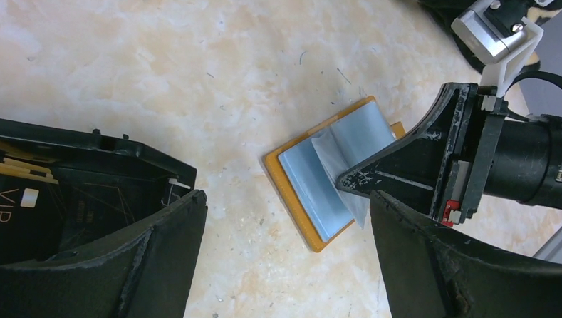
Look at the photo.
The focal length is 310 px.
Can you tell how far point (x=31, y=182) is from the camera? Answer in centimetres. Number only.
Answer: 18.9
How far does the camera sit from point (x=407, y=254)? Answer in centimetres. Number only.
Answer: 10.3
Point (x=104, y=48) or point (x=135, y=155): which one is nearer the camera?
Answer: point (x=135, y=155)
